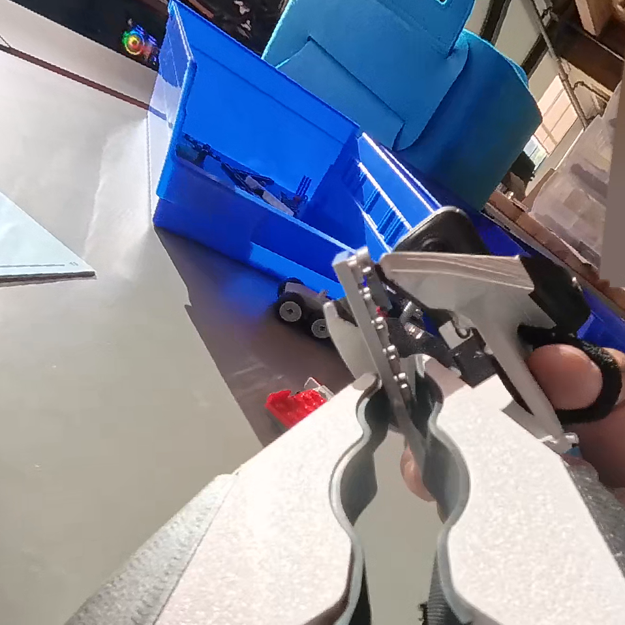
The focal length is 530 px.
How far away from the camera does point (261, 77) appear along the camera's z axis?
0.625m

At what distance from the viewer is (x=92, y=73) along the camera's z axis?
63.5 cm

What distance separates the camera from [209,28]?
1.948ft

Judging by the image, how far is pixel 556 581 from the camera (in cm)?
6.3

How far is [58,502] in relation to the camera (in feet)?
0.574

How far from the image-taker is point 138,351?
0.266 meters

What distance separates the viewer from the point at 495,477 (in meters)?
0.085
